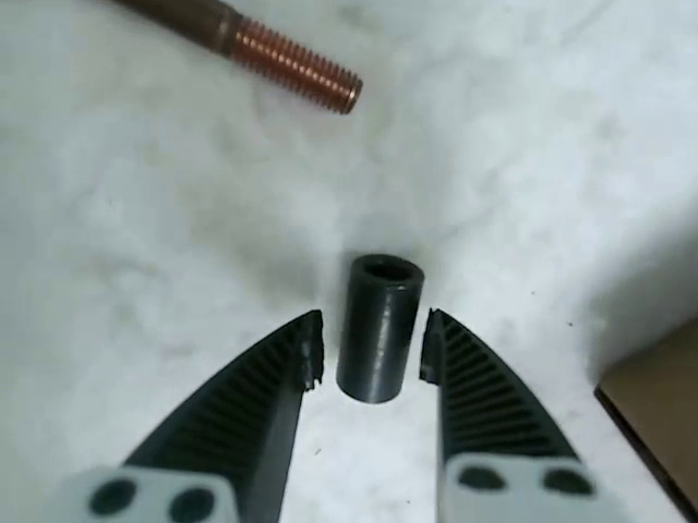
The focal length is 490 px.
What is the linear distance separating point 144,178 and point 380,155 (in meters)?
0.057

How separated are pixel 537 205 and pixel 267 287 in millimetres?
71

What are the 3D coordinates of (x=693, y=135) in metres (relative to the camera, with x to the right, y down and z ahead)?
(0.083, -0.028, 0.117)

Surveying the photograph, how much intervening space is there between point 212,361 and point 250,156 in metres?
0.061

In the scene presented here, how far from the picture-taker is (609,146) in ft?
0.387

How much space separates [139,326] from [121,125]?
0.178ft

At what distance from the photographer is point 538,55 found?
0.367 ft

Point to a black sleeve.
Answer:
(378, 328)

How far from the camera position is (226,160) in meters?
0.117

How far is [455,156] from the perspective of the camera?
0.387 ft

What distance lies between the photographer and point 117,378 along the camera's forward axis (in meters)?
0.144

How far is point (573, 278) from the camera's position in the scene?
0.429 ft

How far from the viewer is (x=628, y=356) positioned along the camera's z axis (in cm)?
14.0

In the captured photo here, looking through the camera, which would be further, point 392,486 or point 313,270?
point 392,486

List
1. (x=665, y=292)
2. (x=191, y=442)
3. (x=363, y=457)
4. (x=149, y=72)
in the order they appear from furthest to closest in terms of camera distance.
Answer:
(x=363, y=457) → (x=665, y=292) → (x=149, y=72) → (x=191, y=442)

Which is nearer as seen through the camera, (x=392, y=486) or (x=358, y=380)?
(x=358, y=380)

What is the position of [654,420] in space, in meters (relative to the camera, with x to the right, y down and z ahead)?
(0.076, 0.040, 0.122)

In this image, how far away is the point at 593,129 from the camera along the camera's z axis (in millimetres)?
117
